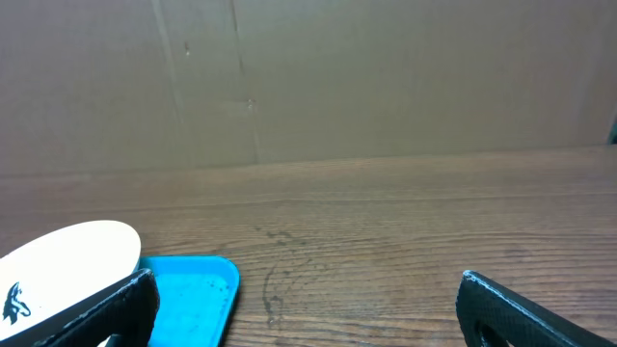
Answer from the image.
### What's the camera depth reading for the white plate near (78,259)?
38.6 cm

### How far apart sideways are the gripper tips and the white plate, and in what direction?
28.5 cm to the left

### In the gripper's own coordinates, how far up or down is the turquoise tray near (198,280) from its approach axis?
18.6 cm down

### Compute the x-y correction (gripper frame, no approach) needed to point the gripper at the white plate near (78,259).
28.5 cm to the left and 18.8 cm down

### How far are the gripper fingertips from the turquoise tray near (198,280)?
29.8 cm

